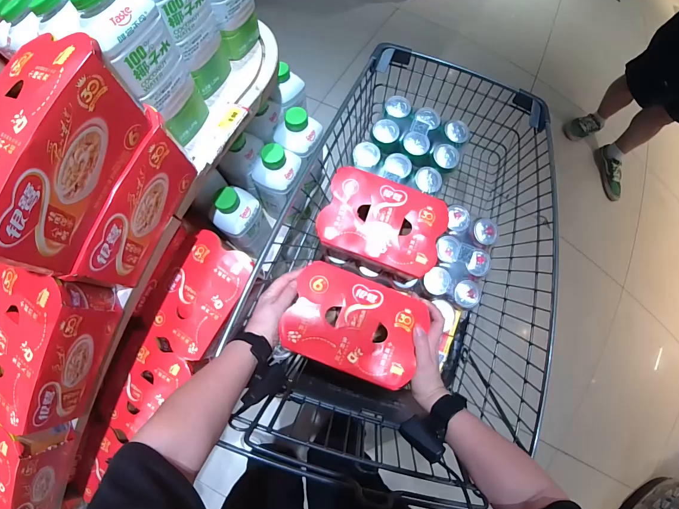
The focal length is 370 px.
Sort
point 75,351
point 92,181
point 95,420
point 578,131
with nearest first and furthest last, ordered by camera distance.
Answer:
point 92,181 → point 75,351 → point 95,420 → point 578,131

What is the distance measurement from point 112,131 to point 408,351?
1.456 feet

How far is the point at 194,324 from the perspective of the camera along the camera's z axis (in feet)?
1.798

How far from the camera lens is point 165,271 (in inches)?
21.58

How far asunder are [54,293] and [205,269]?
0.290 meters

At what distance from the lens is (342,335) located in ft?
1.607

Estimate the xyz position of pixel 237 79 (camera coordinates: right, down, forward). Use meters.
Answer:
(-0.143, -0.258, 0.477)

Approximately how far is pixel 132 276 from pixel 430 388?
16.54 inches

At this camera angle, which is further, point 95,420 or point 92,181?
point 95,420

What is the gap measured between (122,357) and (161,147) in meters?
0.407

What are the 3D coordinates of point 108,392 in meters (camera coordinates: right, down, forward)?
(-0.419, 0.233, 0.533)

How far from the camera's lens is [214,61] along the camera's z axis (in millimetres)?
425

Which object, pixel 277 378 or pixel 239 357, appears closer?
pixel 239 357

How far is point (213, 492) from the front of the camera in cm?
113.3

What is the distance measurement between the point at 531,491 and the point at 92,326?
0.534m

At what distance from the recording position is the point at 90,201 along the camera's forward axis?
0.277 meters

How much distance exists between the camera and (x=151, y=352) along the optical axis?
53.8 cm

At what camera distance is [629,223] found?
145.2cm

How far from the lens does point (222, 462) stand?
1.231 metres

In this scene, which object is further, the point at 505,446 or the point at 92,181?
the point at 505,446

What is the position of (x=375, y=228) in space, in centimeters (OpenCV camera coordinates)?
(5.7, -4.1, 57.4)

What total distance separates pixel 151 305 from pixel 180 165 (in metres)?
0.274

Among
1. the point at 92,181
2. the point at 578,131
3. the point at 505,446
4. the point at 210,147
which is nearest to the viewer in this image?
the point at 92,181
